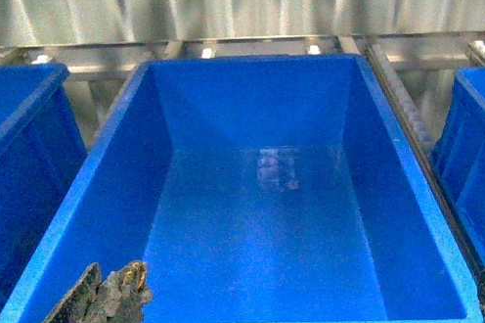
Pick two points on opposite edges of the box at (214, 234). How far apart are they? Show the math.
Actual span ≈ 36.1 cm
Opposite edges: (41, 242), (449, 225)
Apparent span = √((449 - 41)² + (242 - 225)²) = 408 px
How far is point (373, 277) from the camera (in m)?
0.509
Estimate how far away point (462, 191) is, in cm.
54.3
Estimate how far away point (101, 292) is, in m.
0.086
